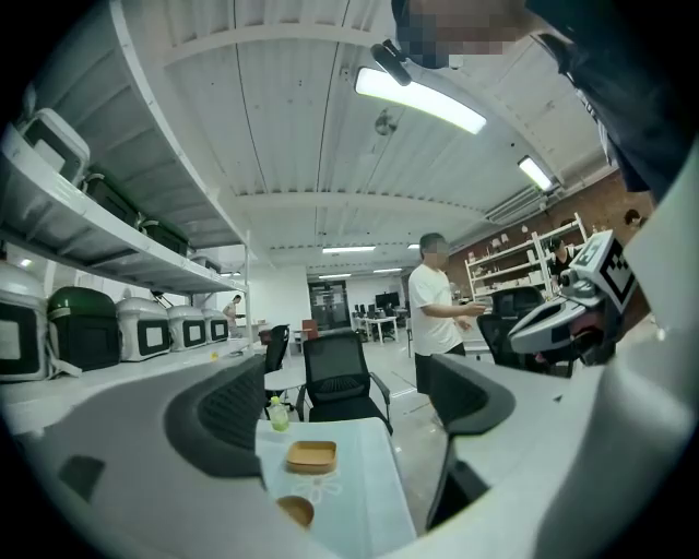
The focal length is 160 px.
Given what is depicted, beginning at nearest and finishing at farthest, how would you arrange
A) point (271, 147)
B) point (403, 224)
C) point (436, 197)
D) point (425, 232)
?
point (271, 147) → point (436, 197) → point (403, 224) → point (425, 232)

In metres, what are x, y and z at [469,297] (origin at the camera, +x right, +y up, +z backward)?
(3.659, -0.618, -4.421)

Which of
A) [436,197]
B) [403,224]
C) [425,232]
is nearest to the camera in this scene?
[436,197]

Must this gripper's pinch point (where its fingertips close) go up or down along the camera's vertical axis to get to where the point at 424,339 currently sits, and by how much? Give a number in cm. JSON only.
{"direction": "down", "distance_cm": 39.9}

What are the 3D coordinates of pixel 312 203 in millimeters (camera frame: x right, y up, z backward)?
(-538, 1066, -2219)

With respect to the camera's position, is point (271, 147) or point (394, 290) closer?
point (271, 147)

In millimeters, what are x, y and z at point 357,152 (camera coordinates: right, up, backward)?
(84, 1445, -1625)

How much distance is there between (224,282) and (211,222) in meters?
0.45

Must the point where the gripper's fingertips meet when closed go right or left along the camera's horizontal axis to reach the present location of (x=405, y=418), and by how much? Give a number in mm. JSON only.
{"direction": "right", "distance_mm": 533}

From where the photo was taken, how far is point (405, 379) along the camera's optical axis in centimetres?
213.6

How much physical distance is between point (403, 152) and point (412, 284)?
165.0 centimetres

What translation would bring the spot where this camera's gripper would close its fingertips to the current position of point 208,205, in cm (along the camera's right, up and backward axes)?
(-83.5, 47.2, -62.5)

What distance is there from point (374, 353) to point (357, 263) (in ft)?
8.94

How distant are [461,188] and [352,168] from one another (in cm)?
194.4

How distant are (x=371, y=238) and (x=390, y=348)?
9.321 feet

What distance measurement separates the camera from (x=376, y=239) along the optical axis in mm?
4226

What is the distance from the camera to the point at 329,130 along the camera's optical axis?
1306mm

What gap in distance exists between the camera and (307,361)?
45.94 inches

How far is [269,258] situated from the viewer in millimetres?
3841

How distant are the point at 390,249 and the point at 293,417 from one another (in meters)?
4.55

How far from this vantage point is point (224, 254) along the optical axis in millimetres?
3584

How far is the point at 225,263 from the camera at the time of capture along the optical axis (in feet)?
11.73

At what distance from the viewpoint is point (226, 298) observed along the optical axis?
13.567ft

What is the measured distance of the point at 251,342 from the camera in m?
1.18

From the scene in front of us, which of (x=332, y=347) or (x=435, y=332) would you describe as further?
(x=332, y=347)

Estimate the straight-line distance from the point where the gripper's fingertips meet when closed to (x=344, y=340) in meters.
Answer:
1.28

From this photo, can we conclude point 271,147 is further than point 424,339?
Yes
